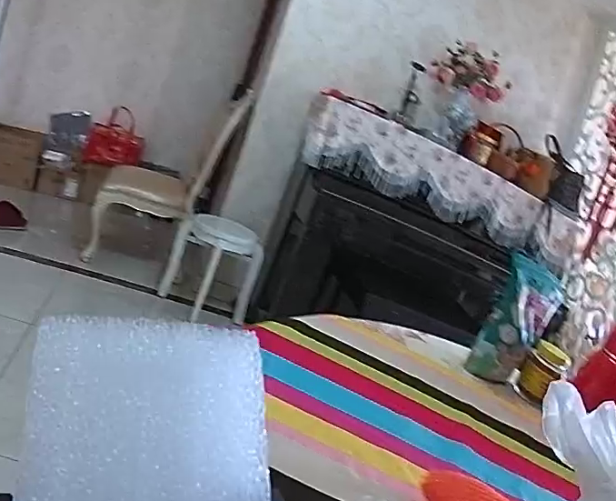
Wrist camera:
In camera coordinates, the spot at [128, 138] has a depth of 3.80 meters.
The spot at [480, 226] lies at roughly 2.78 meters from the camera.
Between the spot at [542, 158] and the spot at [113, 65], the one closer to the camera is the spot at [542, 158].
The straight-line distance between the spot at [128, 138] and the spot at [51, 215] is 0.86 meters.
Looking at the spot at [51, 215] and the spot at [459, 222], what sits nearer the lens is the spot at [459, 222].
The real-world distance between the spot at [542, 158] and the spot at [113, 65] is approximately 2.92 meters.
